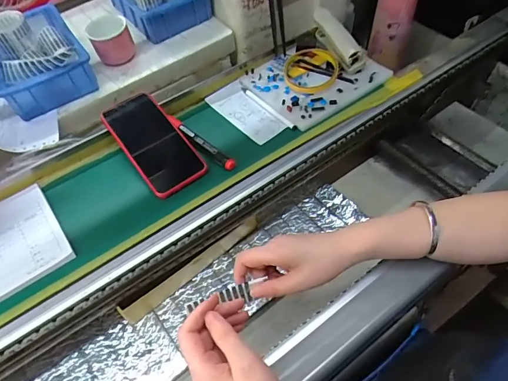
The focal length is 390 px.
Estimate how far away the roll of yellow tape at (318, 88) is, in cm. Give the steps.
Edges: (283, 71), (339, 71)
Real size across the view: about 8.8 cm
Size in pixels = 339 - 283 = 56 px
Distance from the camera = focal length * real size / size in pixels = 390 * 8.8 / 56 = 61.3 cm
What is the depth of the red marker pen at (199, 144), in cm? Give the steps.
Edges: (167, 118), (235, 167)
Real size across the view: about 11.6 cm
Size in pixels = sqrt((235 - 167)^2 + (167 - 118)^2) = 84 px
Distance from the camera = focal length * real size / size in pixels = 390 * 11.6 / 84 = 53.9 cm
